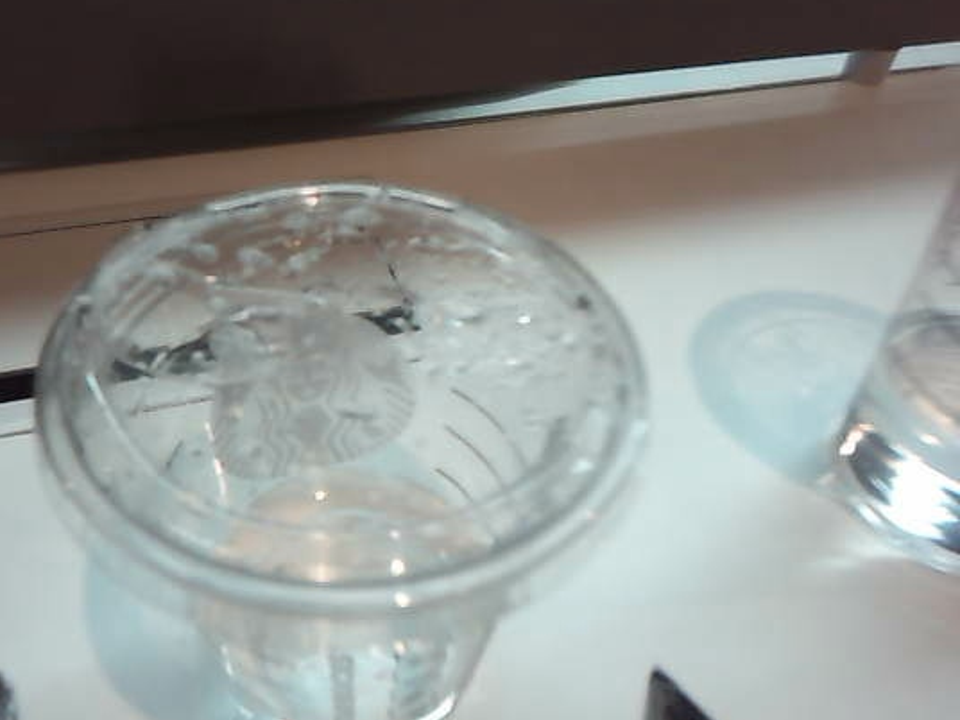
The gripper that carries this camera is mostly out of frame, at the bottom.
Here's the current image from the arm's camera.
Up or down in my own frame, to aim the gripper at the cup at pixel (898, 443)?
down
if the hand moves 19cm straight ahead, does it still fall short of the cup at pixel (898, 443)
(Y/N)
N
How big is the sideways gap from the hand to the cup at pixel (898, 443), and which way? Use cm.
14.5cm to the right
